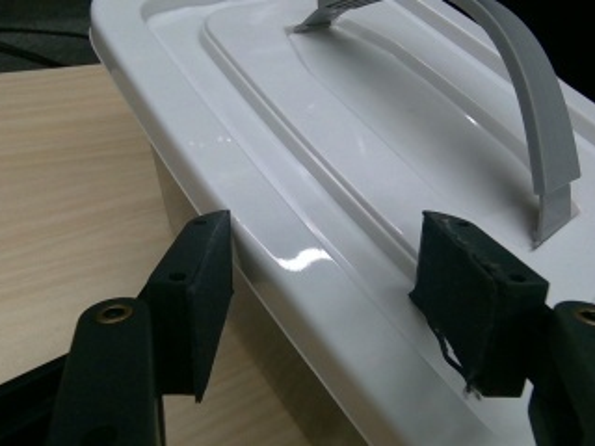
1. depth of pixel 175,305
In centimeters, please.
7.1
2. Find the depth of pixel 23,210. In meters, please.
0.241
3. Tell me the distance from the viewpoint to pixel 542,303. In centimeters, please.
7.1
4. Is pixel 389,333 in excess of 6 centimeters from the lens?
yes
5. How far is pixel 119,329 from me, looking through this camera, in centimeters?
6.2
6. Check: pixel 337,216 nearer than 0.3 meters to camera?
yes
